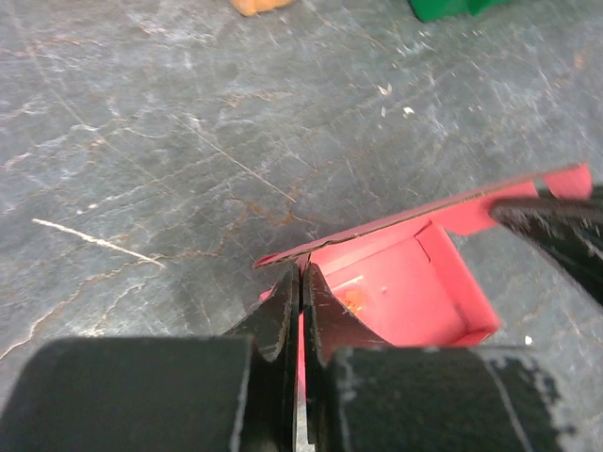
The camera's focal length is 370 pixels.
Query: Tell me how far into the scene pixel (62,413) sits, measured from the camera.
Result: 3.0 centimeters
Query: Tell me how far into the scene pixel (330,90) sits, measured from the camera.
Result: 26.6 centimeters
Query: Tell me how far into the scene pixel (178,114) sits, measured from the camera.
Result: 22.6 centimeters
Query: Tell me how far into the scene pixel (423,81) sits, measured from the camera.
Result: 29.7 centimeters
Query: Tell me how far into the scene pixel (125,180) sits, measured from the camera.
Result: 20.9 centimeters
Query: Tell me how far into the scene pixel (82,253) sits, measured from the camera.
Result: 19.5 centimeters
